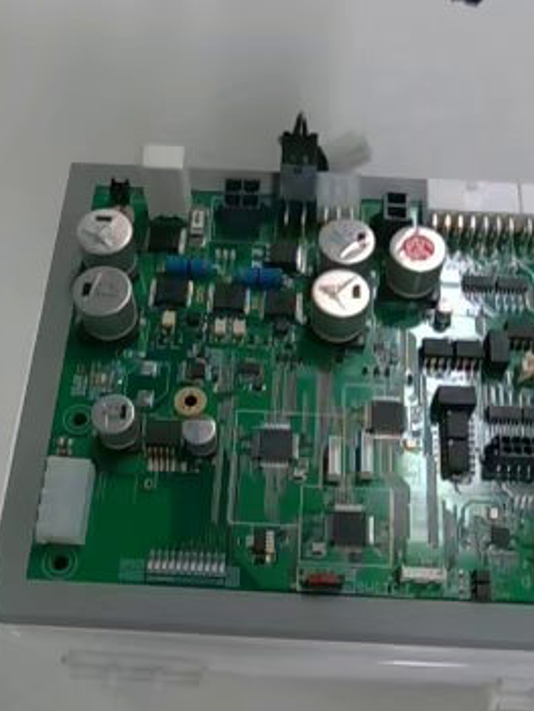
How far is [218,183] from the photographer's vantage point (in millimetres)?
289

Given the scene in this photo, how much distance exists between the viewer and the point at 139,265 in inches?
10.65

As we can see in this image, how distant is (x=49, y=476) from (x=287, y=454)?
6.8 centimetres

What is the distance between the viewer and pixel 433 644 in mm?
215

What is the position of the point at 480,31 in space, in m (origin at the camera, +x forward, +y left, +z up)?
(0.569, -0.144, 0.216)

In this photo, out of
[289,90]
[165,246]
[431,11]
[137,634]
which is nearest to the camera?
[137,634]

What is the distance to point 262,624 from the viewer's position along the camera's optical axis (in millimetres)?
210

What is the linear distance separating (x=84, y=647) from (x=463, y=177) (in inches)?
14.43

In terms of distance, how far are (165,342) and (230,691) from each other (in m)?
0.181

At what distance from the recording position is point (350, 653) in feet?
0.808

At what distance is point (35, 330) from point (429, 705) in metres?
0.282

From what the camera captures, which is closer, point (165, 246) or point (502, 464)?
point (502, 464)

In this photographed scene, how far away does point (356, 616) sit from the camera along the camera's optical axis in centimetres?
21.1

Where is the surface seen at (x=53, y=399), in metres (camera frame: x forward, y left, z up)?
(0.244, 0.065, -0.014)

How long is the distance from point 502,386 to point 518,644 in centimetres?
7.8

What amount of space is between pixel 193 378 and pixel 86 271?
0.055 meters

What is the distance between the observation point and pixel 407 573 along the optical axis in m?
0.213

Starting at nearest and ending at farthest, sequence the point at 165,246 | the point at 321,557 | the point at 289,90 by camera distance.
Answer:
the point at 321,557 → the point at 165,246 → the point at 289,90

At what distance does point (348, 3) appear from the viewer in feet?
1.906

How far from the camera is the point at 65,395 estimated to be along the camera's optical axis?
24.6cm

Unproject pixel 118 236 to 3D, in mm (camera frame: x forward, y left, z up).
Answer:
(256, 46, 36)

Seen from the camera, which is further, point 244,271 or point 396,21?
point 396,21

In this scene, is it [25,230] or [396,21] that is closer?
[25,230]
